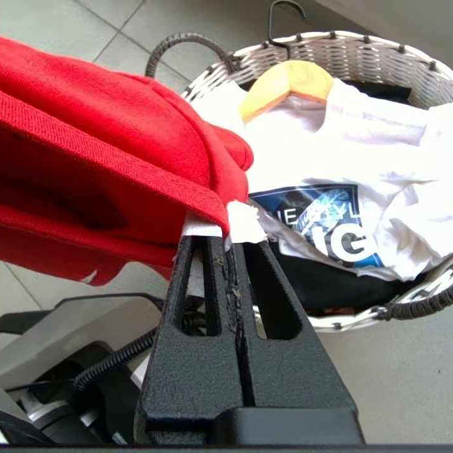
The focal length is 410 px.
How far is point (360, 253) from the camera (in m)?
0.424
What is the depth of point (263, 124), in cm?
50.7
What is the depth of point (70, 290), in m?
0.916
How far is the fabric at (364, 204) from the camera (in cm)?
44.2
